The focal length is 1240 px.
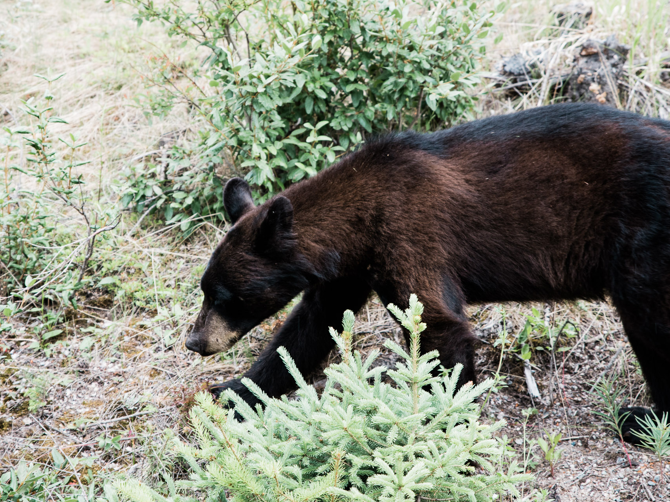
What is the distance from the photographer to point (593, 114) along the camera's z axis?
7.37m

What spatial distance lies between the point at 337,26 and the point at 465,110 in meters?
1.86

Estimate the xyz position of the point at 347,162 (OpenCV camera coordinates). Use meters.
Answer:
(0.08, -0.56, 7.82)

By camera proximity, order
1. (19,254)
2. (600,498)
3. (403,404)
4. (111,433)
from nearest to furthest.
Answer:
(403,404), (600,498), (111,433), (19,254)

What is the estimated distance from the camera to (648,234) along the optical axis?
21.6 ft

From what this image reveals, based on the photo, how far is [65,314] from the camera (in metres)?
9.84

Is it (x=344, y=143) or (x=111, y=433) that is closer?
(x=111, y=433)

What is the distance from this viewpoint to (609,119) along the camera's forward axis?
7.26 meters

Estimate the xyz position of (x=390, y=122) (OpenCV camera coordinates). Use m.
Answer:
(0.49, -1.13, 10.90)

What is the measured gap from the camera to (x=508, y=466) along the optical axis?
7.11 m

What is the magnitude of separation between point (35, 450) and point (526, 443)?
303cm

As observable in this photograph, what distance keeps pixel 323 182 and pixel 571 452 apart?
2240 millimetres

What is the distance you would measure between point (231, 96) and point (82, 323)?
217 centimetres

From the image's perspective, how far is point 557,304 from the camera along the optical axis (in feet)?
31.7

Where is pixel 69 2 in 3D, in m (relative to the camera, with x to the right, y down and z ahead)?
(-4.24, -3.96, 19.83)

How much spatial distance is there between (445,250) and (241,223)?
1.35 m

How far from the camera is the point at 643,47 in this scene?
1254 centimetres

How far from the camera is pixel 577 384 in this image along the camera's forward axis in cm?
855

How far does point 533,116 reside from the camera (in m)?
7.56

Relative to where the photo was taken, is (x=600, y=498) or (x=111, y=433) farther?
(x=111, y=433)

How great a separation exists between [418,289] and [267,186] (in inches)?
128

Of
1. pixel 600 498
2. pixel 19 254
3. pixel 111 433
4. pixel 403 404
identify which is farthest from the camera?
pixel 19 254
